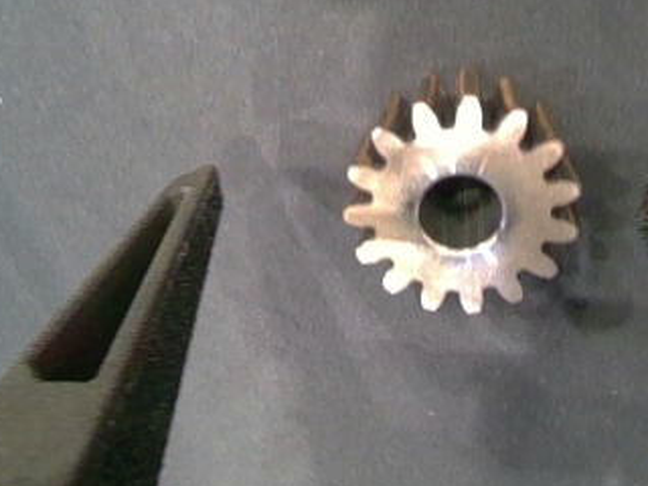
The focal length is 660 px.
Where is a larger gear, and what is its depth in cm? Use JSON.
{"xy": [462, 175], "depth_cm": 12.0}
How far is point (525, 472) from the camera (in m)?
0.176
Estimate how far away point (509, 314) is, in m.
0.157
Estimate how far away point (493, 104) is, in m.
0.134
